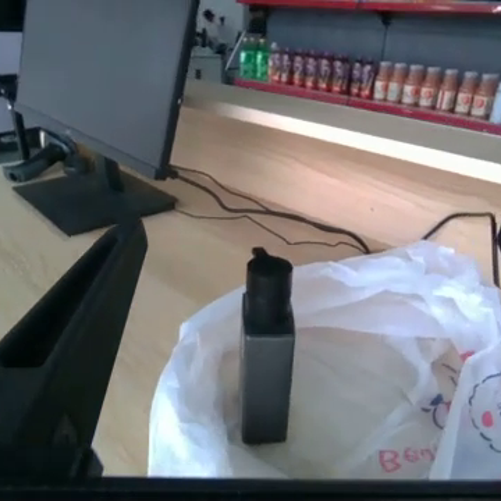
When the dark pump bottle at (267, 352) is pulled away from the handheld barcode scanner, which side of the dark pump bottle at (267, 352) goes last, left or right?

Left.

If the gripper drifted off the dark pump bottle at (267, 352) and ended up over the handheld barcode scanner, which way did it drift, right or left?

Left.

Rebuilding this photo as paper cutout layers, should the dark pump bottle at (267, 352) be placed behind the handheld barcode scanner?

No.

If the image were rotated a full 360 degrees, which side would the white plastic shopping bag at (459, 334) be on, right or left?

Right.

